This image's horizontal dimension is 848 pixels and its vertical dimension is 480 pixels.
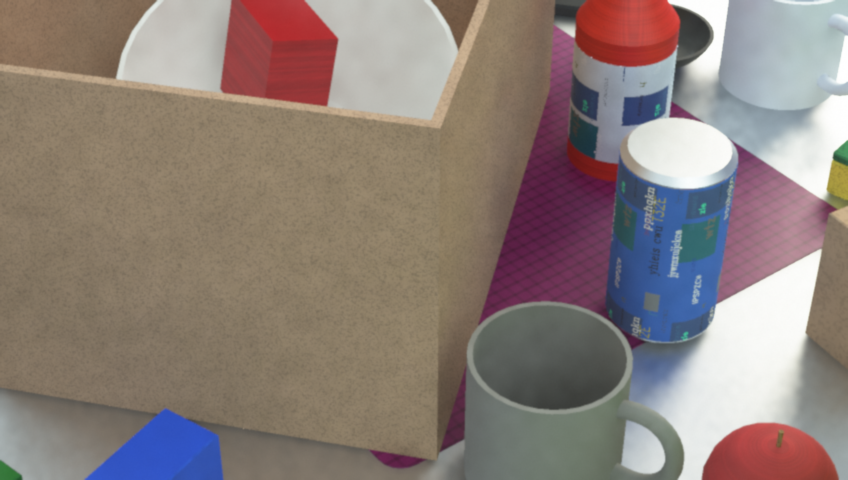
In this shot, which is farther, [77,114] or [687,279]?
[687,279]

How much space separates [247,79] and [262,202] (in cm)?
16.4

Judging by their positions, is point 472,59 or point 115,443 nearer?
point 472,59

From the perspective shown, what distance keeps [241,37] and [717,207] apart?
29.2 cm

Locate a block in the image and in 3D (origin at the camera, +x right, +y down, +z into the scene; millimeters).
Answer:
[278,52], at (-82, -105, 899)

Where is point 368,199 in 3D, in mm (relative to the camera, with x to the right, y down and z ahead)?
(-27, -20, 773)

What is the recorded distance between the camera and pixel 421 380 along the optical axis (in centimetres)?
84.0

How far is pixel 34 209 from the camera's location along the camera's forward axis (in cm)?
82.7

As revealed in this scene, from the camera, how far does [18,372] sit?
35.72 inches

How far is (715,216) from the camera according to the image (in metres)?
0.893

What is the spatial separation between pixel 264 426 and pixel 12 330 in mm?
149

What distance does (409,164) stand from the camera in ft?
2.474

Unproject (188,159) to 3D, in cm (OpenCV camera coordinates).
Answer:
(-11.5, -3.9, 78.3)

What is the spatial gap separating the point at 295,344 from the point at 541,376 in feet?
0.459

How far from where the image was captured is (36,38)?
894 mm

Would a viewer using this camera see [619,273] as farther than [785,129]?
No

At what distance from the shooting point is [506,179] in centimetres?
99.6

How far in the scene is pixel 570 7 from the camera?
1238mm
